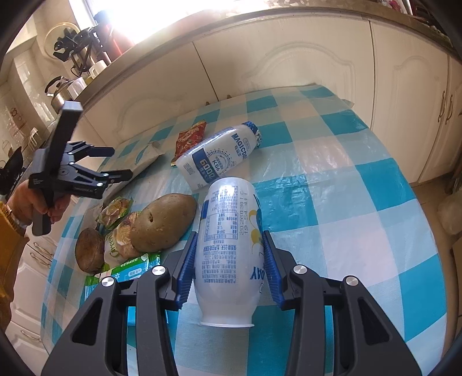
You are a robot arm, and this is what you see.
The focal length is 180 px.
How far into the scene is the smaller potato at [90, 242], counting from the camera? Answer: 17.2cm.
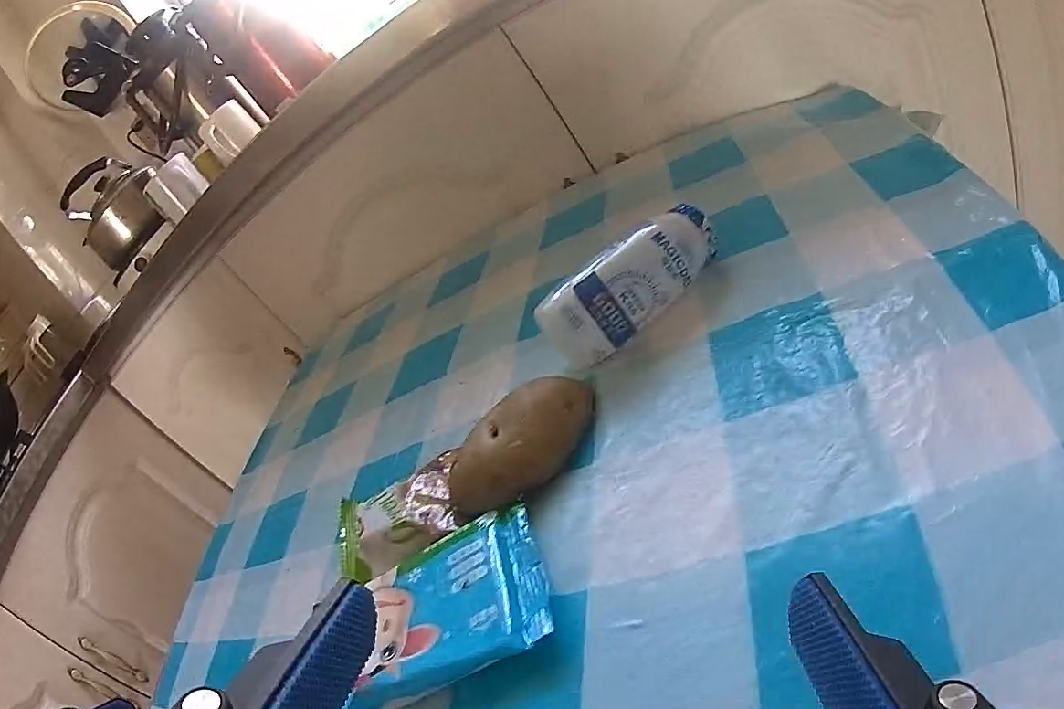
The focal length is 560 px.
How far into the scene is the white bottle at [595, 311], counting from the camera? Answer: 24.7cm.
